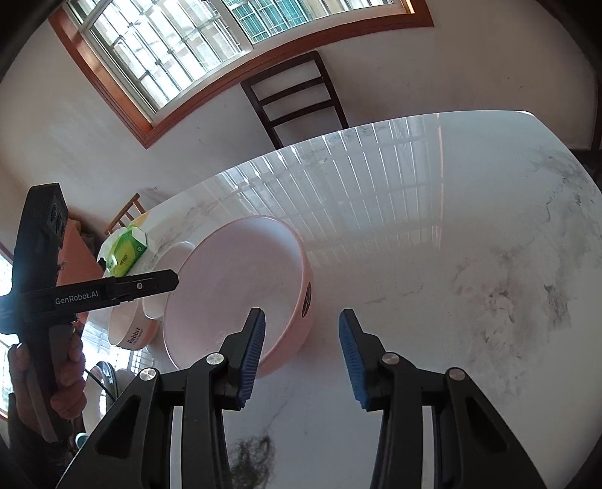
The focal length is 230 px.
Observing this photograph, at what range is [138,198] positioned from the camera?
126.3 centimetres

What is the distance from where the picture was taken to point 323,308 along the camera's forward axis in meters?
0.22

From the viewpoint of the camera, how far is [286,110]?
0.85 metres

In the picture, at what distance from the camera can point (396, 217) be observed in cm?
24.0

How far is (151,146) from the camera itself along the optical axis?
1.00 meters

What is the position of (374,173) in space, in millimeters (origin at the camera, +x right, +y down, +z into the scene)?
(103, -113, 294)

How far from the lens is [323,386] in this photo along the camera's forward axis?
0.18m

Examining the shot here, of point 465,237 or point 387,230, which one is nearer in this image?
point 465,237

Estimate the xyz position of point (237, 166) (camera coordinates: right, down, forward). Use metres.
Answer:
(-0.146, -0.208, 0.501)

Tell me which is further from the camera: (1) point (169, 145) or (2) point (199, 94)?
(1) point (169, 145)

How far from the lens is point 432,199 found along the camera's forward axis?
23.1 cm

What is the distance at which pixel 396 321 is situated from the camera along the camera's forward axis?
0.596ft

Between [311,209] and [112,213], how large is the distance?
6.506 ft

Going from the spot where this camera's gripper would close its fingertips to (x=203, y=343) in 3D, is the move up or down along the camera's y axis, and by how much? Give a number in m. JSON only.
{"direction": "down", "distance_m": 0.044}

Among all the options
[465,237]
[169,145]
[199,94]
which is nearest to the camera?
[465,237]

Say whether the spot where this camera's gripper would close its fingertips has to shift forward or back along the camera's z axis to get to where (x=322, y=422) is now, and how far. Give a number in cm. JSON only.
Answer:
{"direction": "forward", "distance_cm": 2.7}

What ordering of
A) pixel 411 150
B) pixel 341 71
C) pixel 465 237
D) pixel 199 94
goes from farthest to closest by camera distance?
pixel 199 94 > pixel 341 71 > pixel 411 150 > pixel 465 237

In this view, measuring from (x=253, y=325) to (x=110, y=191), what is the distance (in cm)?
189.4

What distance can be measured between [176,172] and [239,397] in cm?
140.7

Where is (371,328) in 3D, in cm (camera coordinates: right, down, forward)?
(6.2, 6.3, 18.8)

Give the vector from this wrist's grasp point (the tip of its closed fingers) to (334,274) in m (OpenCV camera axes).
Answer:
(0.034, -0.017, 0.106)

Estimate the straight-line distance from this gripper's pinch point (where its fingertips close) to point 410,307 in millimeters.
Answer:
109

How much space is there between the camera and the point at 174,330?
18.1cm

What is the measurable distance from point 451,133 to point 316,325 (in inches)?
13.91

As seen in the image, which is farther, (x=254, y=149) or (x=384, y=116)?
(x=254, y=149)

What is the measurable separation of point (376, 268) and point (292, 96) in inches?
35.32

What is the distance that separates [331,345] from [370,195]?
7.27 inches
